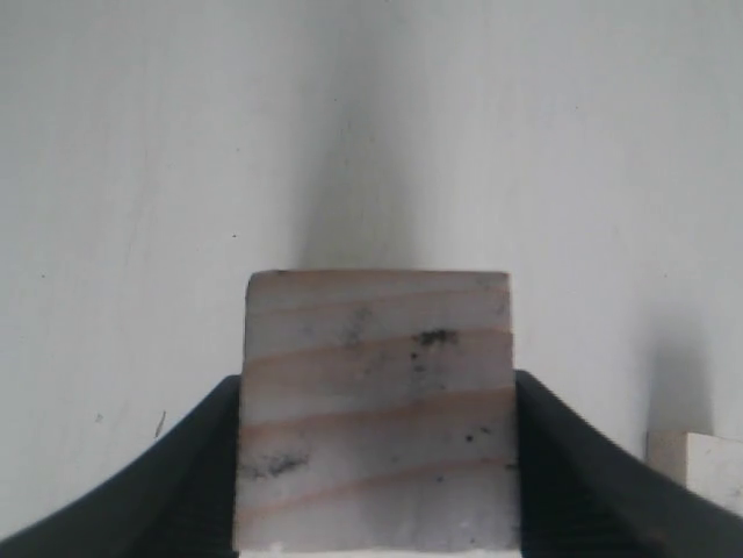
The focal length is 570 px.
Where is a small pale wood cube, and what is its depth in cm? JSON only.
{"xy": [379, 406], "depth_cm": 9.9}
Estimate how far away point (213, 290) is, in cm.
33.1
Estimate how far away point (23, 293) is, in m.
0.323
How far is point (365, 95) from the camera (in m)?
0.375
